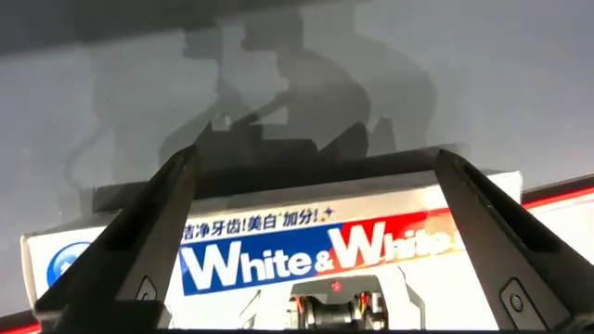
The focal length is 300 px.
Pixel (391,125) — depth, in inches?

7.5in.

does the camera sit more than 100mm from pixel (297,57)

Yep.

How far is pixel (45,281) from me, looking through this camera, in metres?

0.135m.

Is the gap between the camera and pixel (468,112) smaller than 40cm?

Yep.

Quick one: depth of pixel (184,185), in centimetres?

11.2cm.

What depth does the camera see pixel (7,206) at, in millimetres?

174mm.

